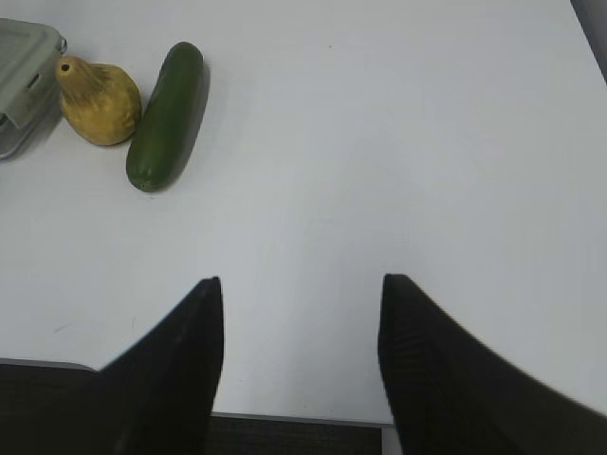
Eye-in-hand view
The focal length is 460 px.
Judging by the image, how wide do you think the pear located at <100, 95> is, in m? 0.065
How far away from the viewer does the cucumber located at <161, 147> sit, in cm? 39.2
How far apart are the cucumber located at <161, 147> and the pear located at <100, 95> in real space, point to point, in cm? 6.8
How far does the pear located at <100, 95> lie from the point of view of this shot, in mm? 394
